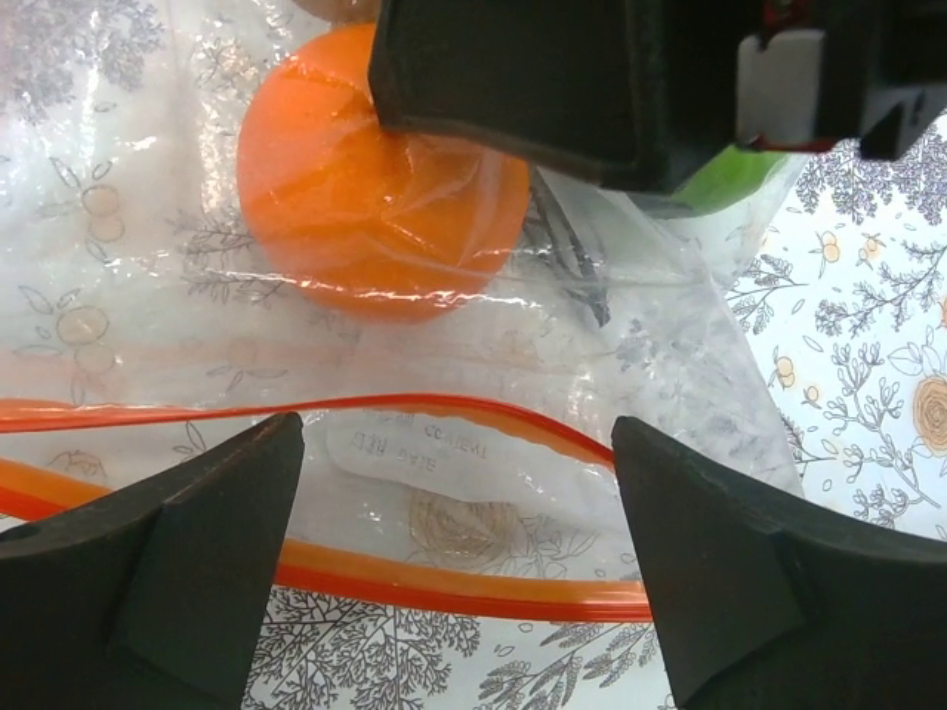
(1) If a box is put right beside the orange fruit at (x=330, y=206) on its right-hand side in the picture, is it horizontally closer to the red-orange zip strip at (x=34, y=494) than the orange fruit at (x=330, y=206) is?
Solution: No
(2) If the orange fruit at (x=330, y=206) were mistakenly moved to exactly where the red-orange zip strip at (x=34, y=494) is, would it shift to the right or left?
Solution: Left
